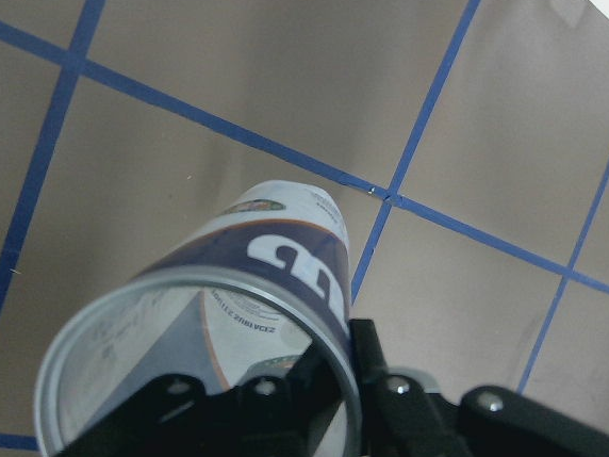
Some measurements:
The spot at (177,239) is how far from the camera?
A. 232 millimetres B. 337 millimetres
B.

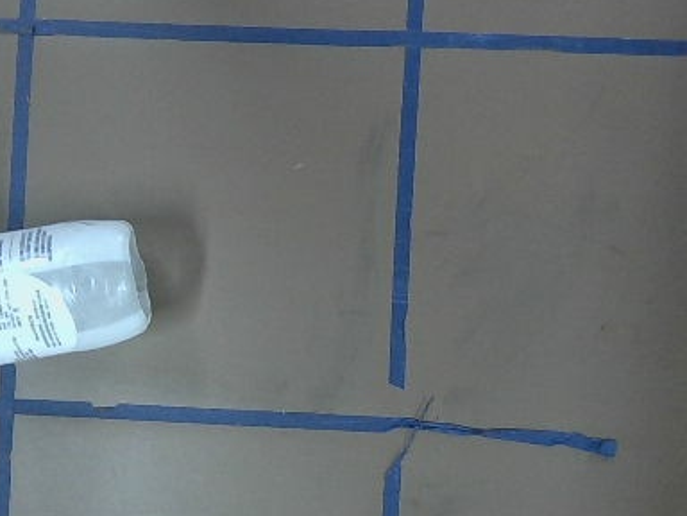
The spot at (537,386) is how far from the camera?
A. 325 millimetres B. 510 millimetres
B.

